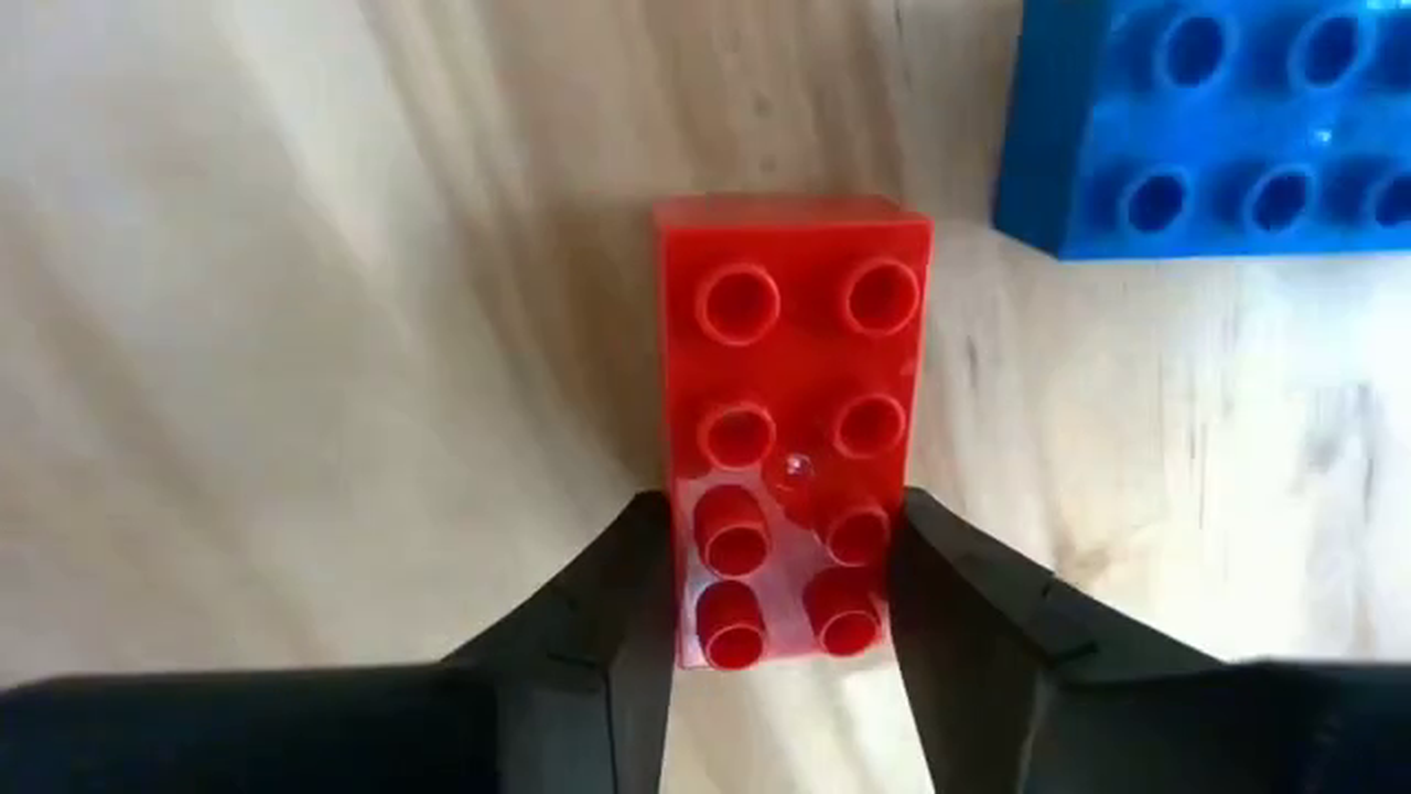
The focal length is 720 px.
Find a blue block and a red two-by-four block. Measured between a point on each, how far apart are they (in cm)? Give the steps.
Blue block: pixel (1202, 120), depth ≈ 8.9 cm
Red two-by-four block: pixel (792, 376), depth ≈ 8.6 cm
Offset in the image plane ≈ 6.1 cm
Depth offset = 8.9 - 8.6 = 0.3 cm
Straight-line distance = sqrt(offset in the image plane^2 + depth offset^2) = sqrt(6.1^2 + 0.3^2) = 6.1 cm
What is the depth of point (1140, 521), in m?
0.14
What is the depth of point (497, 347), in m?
0.11
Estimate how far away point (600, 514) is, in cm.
12.8
